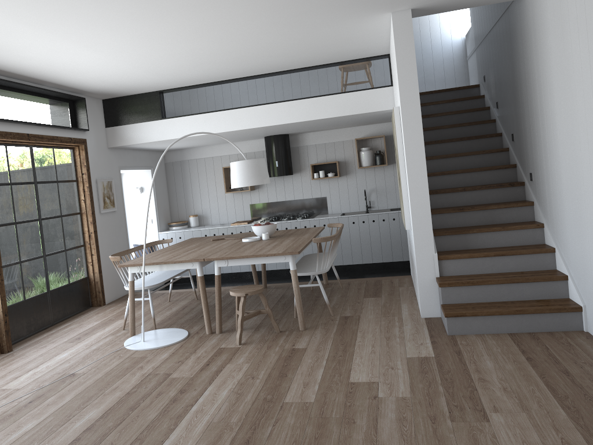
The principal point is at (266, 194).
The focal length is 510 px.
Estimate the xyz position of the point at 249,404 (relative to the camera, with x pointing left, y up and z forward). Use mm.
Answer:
(107, -1364, 3332)

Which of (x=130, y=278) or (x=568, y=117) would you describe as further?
(x=130, y=278)

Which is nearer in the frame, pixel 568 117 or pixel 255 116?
pixel 568 117

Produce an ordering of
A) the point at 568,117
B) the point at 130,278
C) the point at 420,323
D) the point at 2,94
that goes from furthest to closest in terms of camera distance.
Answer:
the point at 2,94 → the point at 130,278 → the point at 420,323 → the point at 568,117

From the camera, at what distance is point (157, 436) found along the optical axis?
3044 mm

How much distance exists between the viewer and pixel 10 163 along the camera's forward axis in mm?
5642

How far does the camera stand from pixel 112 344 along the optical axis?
198 inches

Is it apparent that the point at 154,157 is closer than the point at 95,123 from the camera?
No

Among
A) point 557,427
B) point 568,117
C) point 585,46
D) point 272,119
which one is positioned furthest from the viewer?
point 272,119

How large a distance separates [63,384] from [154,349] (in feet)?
2.86

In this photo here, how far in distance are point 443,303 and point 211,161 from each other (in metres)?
5.42

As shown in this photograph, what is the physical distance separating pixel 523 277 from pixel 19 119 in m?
5.43

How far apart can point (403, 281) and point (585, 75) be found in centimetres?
345

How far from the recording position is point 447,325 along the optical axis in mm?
4229

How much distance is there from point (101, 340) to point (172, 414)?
2.17m

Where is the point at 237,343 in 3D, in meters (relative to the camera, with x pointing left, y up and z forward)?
(0.26, -1.33, 4.57)

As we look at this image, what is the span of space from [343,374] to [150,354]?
185 cm

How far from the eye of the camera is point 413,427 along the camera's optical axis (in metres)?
2.82

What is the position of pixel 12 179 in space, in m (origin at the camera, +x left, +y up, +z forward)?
(2.81, 0.17, 5.64)

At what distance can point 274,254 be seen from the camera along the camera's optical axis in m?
4.79

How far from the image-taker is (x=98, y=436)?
3.12 m

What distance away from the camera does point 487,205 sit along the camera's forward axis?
16.8 feet

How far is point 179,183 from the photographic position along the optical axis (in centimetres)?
919
